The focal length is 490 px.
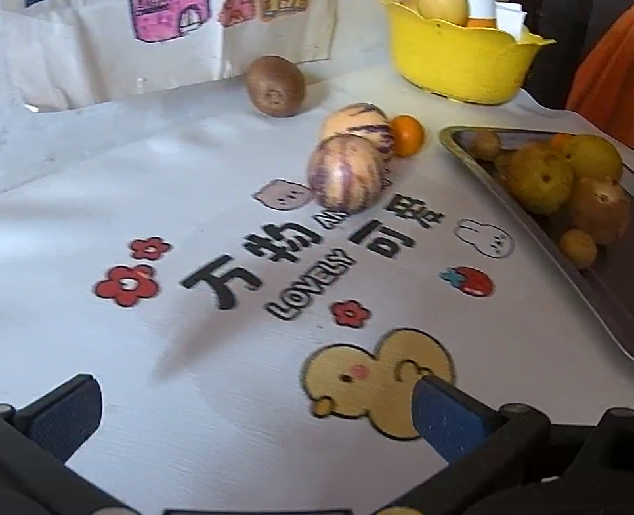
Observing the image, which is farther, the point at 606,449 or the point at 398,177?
the point at 398,177

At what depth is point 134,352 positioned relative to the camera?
18.7 cm

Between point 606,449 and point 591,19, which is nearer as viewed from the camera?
point 606,449

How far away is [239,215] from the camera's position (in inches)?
11.04

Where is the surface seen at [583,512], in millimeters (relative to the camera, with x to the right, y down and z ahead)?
(41, 37, 57)

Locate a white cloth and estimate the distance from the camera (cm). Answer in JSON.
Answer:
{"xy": [3, 279], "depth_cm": 20.4}

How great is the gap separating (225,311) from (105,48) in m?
0.203

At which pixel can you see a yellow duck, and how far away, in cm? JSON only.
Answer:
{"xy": [374, 378], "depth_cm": 19.7}

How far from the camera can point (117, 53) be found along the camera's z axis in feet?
0.955

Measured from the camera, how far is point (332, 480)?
15.6cm

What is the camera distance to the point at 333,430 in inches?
6.81

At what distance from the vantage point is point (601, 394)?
0.202m

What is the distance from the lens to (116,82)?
29.5 cm

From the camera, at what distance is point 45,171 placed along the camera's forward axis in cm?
28.8

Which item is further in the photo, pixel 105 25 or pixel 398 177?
pixel 398 177

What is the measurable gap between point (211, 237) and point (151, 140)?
0.441 feet

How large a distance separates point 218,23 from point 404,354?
296mm

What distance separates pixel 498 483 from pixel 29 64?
30.2 cm

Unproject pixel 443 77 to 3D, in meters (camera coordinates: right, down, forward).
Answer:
(0.145, -0.199, 0.504)
